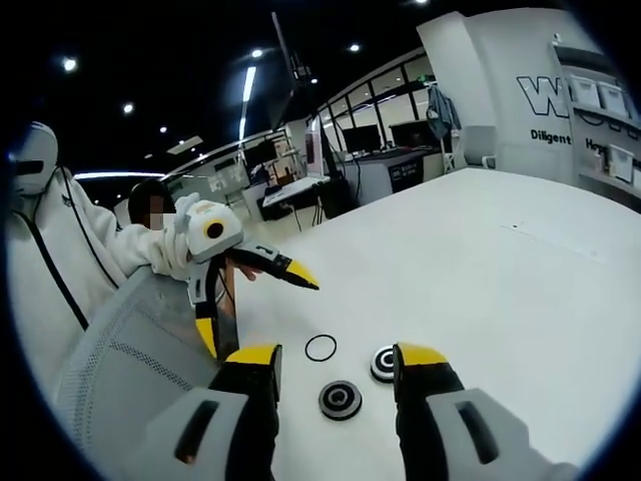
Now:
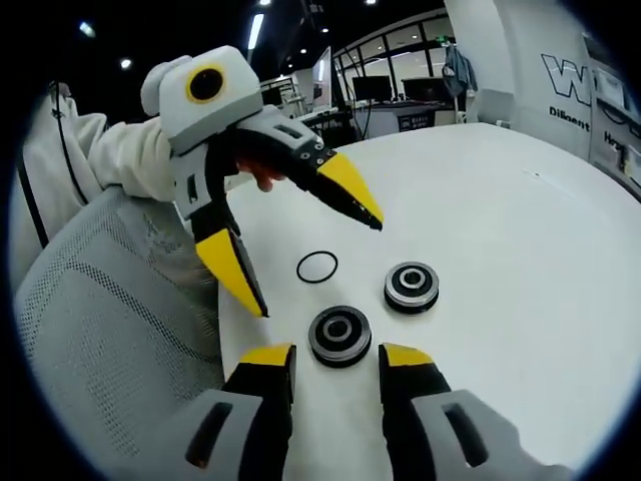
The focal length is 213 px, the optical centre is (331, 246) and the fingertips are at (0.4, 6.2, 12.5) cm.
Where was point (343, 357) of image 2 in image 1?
[343, 413]
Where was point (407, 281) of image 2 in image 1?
[386, 361]
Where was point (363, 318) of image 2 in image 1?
[355, 390]
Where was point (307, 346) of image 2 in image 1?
[318, 407]
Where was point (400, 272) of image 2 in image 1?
[381, 354]
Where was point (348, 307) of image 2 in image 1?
[345, 381]
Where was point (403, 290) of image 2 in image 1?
[383, 368]
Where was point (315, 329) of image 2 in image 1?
[323, 397]
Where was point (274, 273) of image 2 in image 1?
[287, 351]
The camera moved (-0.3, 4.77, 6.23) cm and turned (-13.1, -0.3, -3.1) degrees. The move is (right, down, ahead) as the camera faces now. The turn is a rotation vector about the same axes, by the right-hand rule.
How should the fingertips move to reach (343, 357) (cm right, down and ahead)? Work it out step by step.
Same point in image 1: (343, 413)
Lens distortion: too large to triangulate
Estimated depth ≈ 11.8 cm
Right of the camera ≈ 0.8 cm
Down from the camera ≈ 6.8 cm
Offset = (right, down, depth) − fingertips = (0.8, 6.8, 11.8) − (0.4, 6.2, 12.5) = (0.4, 0.6, -0.7) cm
Between the fingers? yes
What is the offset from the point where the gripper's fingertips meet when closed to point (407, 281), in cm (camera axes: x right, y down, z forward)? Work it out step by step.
Same point in image 1: (386, 361)
Lens distortion: too large to triangulate
Estimated depth ≈ 14.8 cm
Right of the camera ≈ 5.6 cm
Down from the camera ≈ 2.5 cm
Offset = (right, down, depth) − fingertips = (5.6, 2.5, 14.8) − (0.4, 6.2, 12.5) = (5.2, -3.7, 2.3) cm
Between the fingers? no
